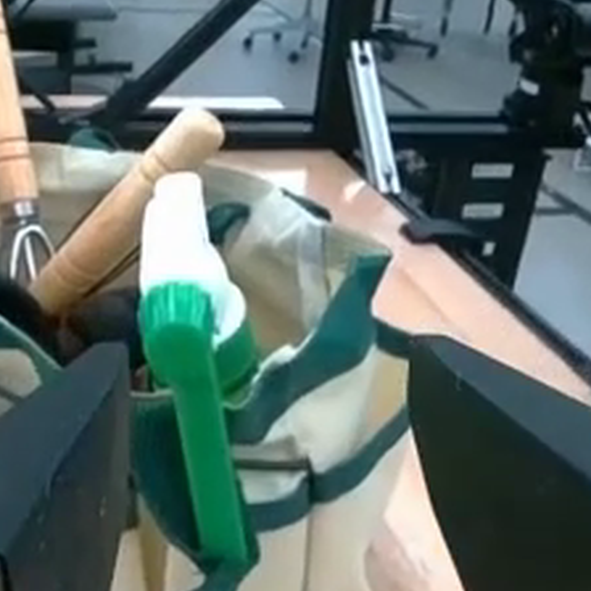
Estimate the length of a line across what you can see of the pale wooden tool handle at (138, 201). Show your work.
True size ≈ 8.7 cm
Opposite edges: (44, 308), (214, 117)
Size in pixels = sqrt((214 - 44)^2 + (308 - 117)^2) = 256 px
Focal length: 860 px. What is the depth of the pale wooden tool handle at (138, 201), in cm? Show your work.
Distance from the camera = focal length * true size / size in pixels = 860 * 8.7 / 256 = 29.2 cm
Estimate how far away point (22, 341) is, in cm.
24.1
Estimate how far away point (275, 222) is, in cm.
32.1
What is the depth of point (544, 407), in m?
0.082
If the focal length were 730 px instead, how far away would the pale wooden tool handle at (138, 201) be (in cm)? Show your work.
Distance from the camera = focal length * true size / size in pixels = 730 * 8.7 / 256 = 24.8 cm
